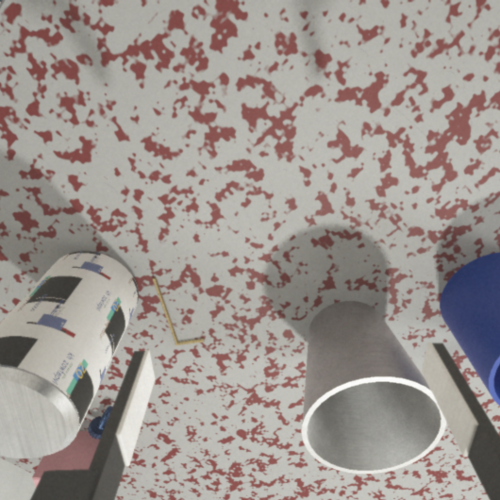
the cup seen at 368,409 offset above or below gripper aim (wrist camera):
13.4 centimetres down
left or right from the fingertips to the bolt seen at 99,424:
Left
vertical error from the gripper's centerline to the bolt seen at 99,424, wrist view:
19.7 centimetres down
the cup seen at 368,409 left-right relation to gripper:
Right
